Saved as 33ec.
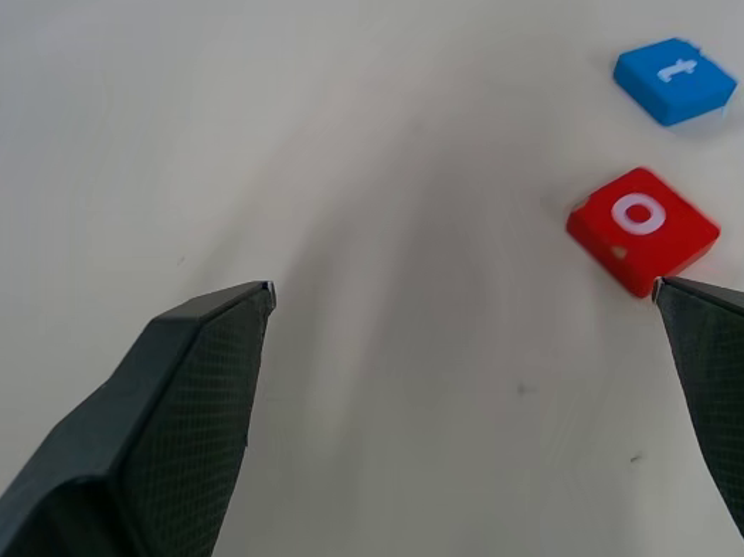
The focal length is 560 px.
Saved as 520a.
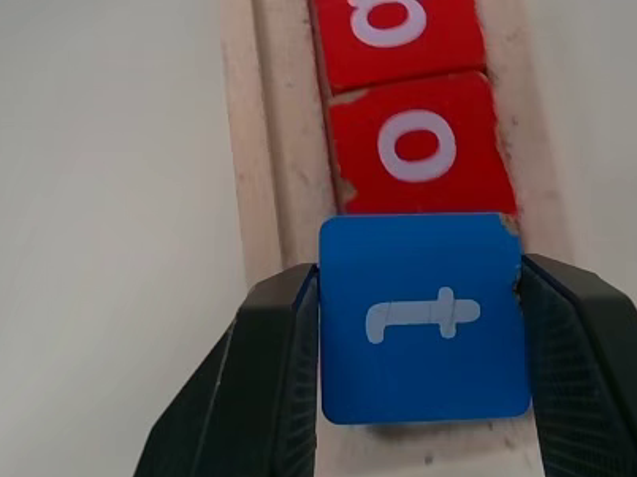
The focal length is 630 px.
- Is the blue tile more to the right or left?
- Right
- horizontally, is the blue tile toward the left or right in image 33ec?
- Right
